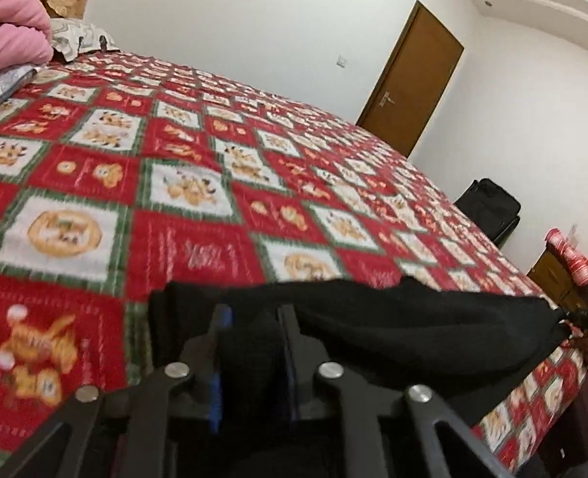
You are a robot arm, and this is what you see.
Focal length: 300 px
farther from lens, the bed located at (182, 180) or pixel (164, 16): pixel (164, 16)
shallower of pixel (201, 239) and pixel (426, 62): pixel (201, 239)
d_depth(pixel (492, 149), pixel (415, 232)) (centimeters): 182.1
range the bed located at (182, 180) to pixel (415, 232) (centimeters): 44.3
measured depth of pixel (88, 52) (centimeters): 65.3
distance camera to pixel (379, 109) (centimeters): 265.9
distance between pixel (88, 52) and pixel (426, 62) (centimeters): 299.2
